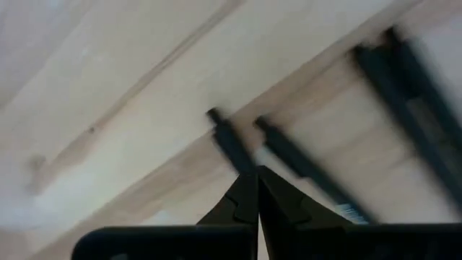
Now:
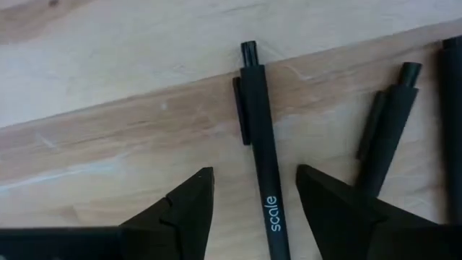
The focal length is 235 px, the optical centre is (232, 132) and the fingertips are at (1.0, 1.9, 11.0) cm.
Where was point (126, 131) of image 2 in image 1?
[163, 191]
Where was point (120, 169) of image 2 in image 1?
[167, 216]
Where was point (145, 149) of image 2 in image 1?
[178, 199]
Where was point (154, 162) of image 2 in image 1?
[186, 205]
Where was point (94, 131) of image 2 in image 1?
[145, 197]
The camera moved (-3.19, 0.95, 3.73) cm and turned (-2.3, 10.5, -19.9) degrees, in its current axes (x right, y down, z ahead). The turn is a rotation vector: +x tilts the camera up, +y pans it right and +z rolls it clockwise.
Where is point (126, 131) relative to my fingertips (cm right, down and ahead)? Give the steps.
Same point in image 1: (163, 191)
Lens distortion: small
With the camera's turn undone = (163, 191) rotated by (2.3, -10.5, 19.9) degrees = (98, 149)
Parallax in x = 98 − 126 = -28 px
Pixels from centre = 98 − 232 = -134 px
Depth = (focal length × move right − pixels from centre × move ahead) / parallax = (235 × (-3.19) − (-134) × 3.73) / (-28) = (-749.65 − (-499.82)) / (-28) = -249.83 / (-28) = 8.9 cm
Right of the camera = (x − centre x) × depth / focal length = (126 − 232) × 8.9 / 235 = -4.0 cm
Down from the camera = (y − centre y) × depth / focal length = (131 − 132) × 8.9 / 235 = 0.0 cm
From the fingertips = (right, down, depth) − fingertips = (-4.0, 0.0, 8.9) − (1.0, 1.9, 11.0) = (-5.0, -1.9, -2.1) cm
Is that point where the fingertips would close? no
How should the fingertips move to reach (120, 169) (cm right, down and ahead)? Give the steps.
Same point in image 1: (167, 216)
Lens distortion: small
With the camera's turn undone = (167, 216) rotated by (2.3, -10.5, 19.9) degrees = (94, 175)
Parallax in x = 94 − 120 = -26 px
Pixels from centre = 94 − 232 = -138 px
Depth = (focal length × move right − pixels from centre × move ahead) / parallax = (235 × (-3.19) − (-138) × 3.73) / (-26) = (-749.65 − (-514.74)) / (-26) = -234.91 / (-26) = 9.0 cm
Right of the camera = (x − centre x) × depth / focal length = (120 − 232) × 9.0 / 235 = -4.3 cm
Down from the camera = (y − centre y) × depth / focal length = (169 − 132) × 9.0 / 235 = 1.4 cm
From the fingertips = (right, down, depth) − fingertips = (-4.3, 1.4, 9.0) − (1.0, 1.9, 11.0) = (-5.3, -0.5, -2.0) cm
Is that point where the fingertips would close? no
